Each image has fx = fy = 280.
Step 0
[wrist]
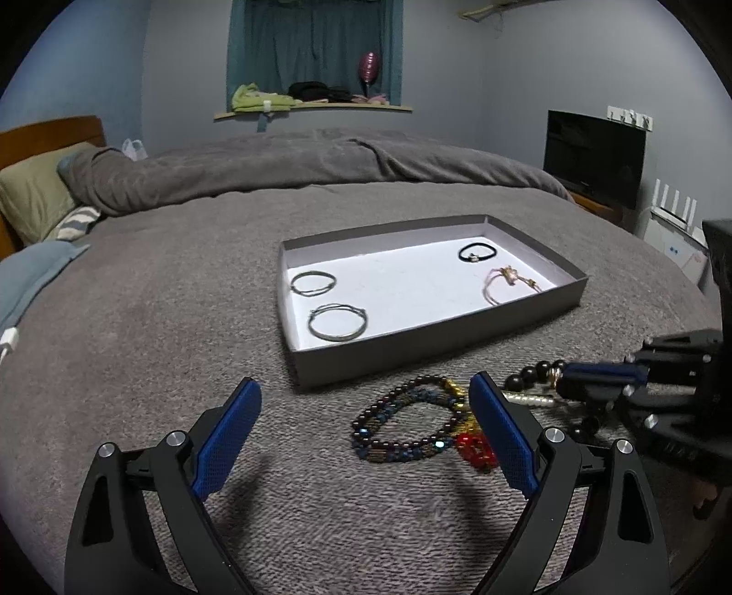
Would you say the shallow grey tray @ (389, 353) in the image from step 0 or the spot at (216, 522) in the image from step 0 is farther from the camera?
the shallow grey tray @ (389, 353) in the image from step 0

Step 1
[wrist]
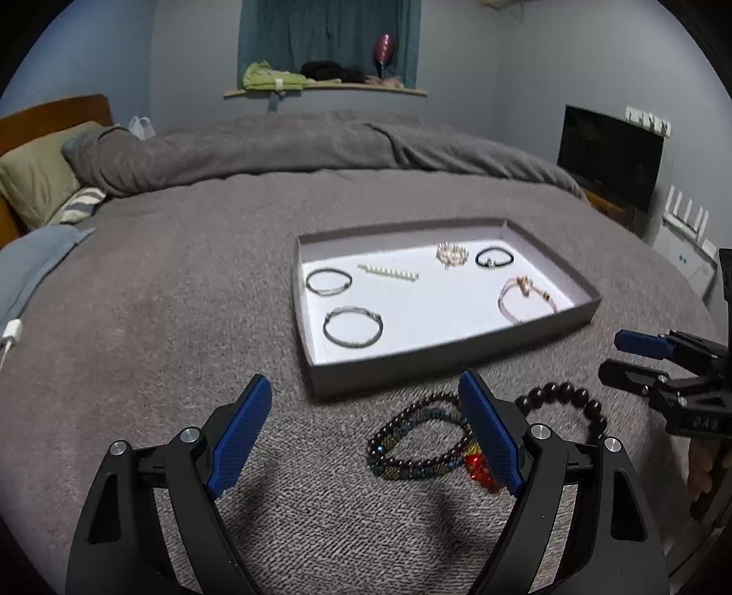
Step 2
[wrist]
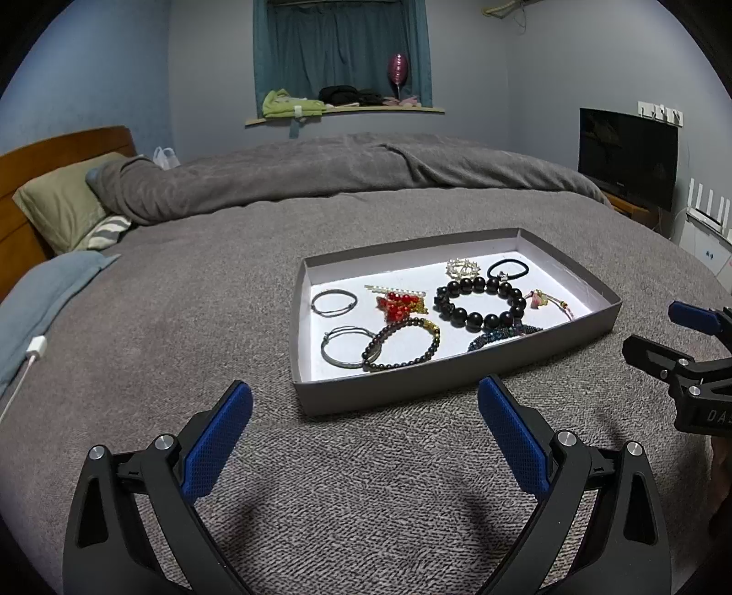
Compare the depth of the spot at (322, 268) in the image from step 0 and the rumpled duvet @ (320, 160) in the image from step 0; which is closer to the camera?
the spot at (322, 268) in the image from step 0

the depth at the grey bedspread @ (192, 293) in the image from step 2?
~32.8 cm

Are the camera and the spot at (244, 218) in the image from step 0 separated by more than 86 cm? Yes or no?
no

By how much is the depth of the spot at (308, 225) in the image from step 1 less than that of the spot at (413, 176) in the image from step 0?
33.6 cm

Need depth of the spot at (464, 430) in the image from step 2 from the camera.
~15.5 cm

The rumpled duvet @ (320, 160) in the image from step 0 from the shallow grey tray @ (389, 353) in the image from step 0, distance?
~67.6 cm

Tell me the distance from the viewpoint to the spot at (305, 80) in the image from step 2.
~204.3 cm

